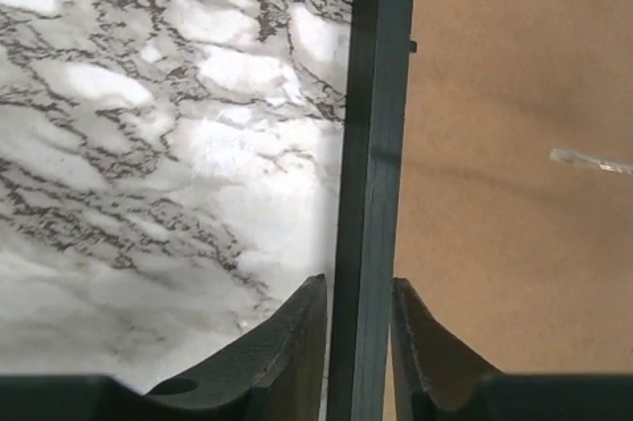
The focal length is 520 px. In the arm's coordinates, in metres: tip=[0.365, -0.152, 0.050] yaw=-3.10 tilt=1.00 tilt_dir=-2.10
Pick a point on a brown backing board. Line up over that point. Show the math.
Brown backing board: pixel (558, 266)
Where the gripper would land: (295, 272)
Error right in the picture ≈ 0.146 m
Error up in the picture ≈ -0.013 m
Picture right, in the arm's axes = (cos(yaw), sin(yaw)) = (cos(-3.10), sin(-3.10)) = (-0.999, -0.042)
Picture up, in the arm's axes = (-sin(yaw), cos(yaw)) = (0.042, -0.999)
Move = error right × picture right + error up × picture up = 0.146 × (-0.999, -0.042) + (-0.013) × (0.042, -0.999) = (-0.146, 0.007) m
Goal = tip + move = (0.365, -0.152) + (-0.146, 0.007) = (0.219, -0.145) m
Distance to move = √((-0.146)² + 0.007²) = 0.146 m
Lined up before the move (within 0.02 m)? 0.146 ≥ 0.02, so no
